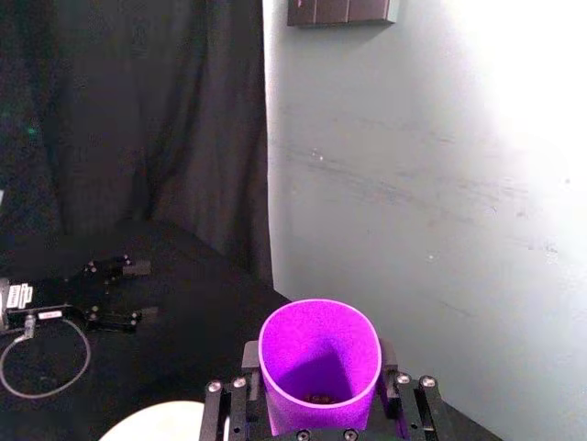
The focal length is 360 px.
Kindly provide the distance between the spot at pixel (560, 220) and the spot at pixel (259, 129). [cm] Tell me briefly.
Around 64.6 centimetres, point to point.
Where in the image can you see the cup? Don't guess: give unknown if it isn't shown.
(275, 367)
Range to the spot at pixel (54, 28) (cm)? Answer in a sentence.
It's about 67.7 centimetres away.
